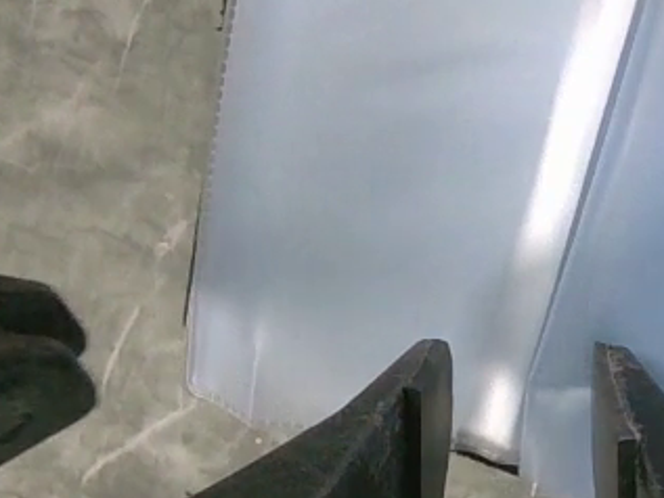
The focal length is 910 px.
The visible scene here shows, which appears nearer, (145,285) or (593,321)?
(593,321)

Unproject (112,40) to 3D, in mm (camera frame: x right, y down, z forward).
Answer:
(-41, -41, 192)

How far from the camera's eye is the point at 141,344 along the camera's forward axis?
208mm

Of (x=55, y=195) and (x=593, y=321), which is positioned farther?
(x=55, y=195)

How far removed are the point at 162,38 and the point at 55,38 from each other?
0.085 feet

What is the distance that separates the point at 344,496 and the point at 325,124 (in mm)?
88

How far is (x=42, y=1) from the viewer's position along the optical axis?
199 mm

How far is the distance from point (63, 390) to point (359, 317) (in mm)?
70

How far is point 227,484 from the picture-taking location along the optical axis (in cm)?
9.4

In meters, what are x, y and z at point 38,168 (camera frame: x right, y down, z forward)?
(-0.059, -0.017, 0.210)

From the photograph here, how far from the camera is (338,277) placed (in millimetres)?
168

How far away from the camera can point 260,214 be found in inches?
6.82

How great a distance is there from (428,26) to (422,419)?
6.6 cm

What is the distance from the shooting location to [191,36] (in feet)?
0.600

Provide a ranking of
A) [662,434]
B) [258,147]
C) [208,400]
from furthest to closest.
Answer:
1. [208,400]
2. [258,147]
3. [662,434]

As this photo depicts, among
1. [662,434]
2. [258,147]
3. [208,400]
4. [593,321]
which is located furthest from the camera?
[208,400]

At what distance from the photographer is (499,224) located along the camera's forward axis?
15.2 centimetres

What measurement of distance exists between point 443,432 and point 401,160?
0.047 metres

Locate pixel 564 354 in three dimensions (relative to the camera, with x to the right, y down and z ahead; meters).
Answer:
(0.040, 0.018, 0.152)

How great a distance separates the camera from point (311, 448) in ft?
0.333

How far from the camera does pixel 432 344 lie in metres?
0.151

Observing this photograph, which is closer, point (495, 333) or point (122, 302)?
point (495, 333)
